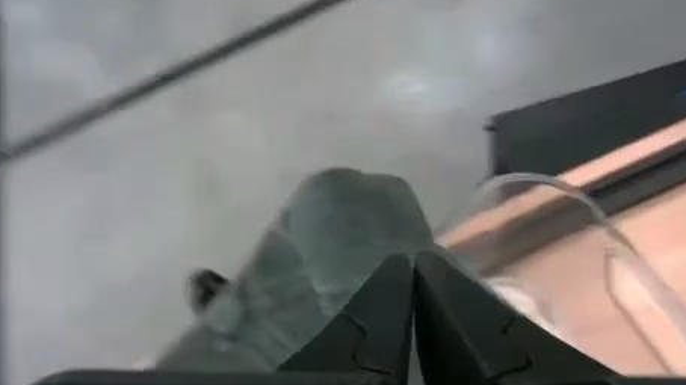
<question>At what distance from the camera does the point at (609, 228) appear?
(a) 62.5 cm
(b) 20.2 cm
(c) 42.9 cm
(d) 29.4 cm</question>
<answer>(d)</answer>
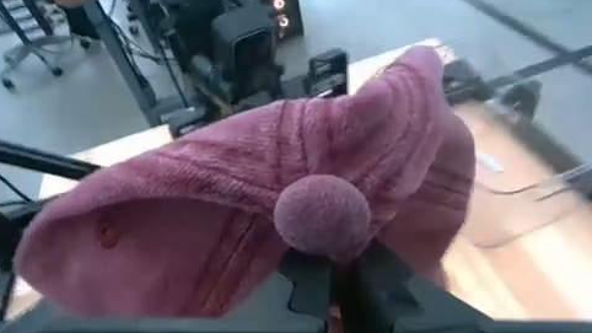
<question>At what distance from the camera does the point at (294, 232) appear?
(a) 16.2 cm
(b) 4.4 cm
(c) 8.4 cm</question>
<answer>(c)</answer>
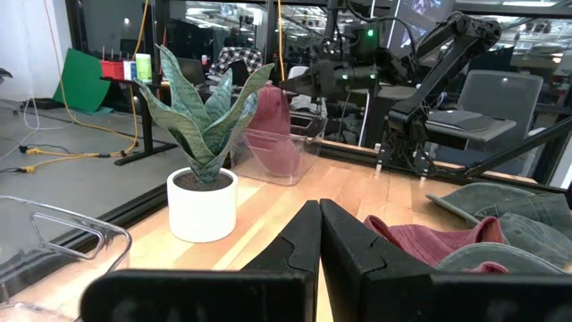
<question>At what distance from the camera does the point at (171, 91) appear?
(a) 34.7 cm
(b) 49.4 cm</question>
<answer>(a)</answer>
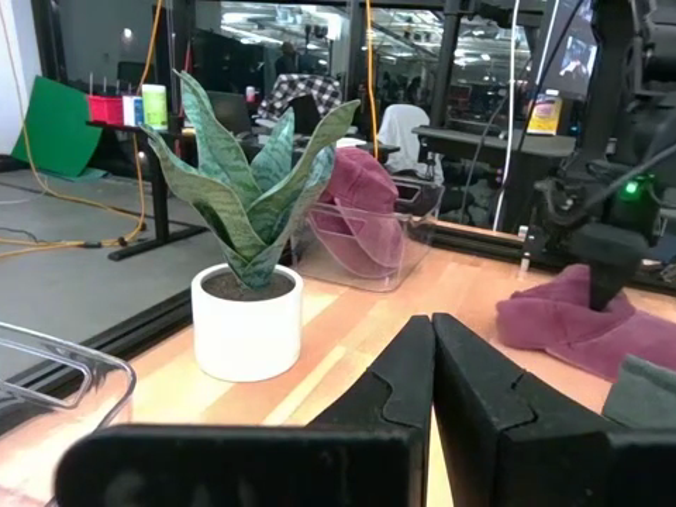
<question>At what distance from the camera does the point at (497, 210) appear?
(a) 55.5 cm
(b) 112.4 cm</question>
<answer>(b)</answer>
